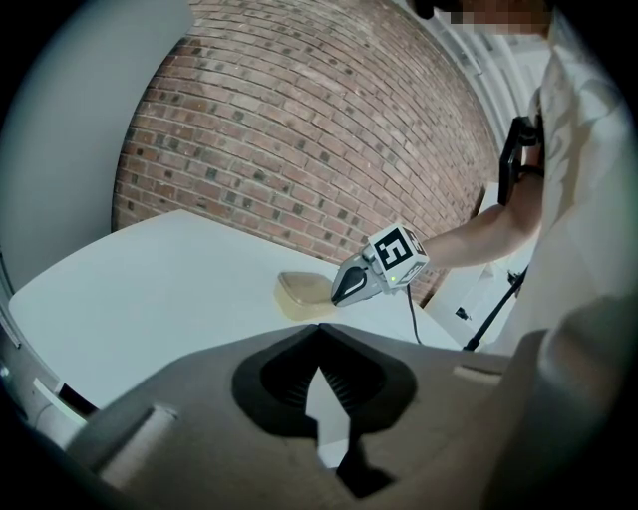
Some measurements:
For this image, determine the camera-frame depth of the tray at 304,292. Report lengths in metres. About 0.305 metres.
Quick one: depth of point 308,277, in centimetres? 37.4 centimetres, roughly.
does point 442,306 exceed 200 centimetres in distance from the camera No.
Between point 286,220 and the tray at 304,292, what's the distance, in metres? ~0.382 metres
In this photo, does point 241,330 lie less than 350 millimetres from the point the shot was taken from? Yes.
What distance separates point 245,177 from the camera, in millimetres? Looks like 492 millimetres.
